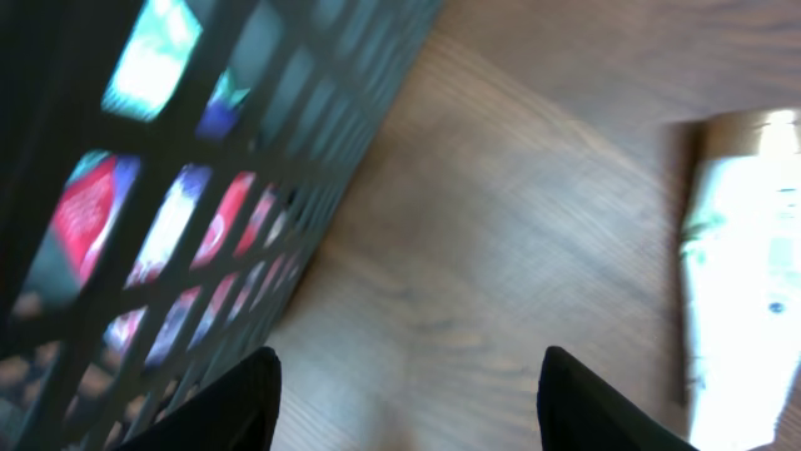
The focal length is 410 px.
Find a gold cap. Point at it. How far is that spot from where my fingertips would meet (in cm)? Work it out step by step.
Where the fingertips would meet: pixel (397, 370), depth ≈ 9.5 cm
Gold cap: pixel (749, 133), depth ≈ 22.0 cm
Ahead = object depth - fingertip depth = 22.0 - 9.5 = 12.5 cm
Right of the fingertips ≈ 19.1 cm
Down from the fingertips ≈ -8.5 cm
Distance = √(ahead² + right² + down²) = √(12.5² + 19.1² + (-8.5)²) = 24.4 cm
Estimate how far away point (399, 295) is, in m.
0.298
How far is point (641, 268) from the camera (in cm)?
27.4
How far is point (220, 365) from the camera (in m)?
0.200
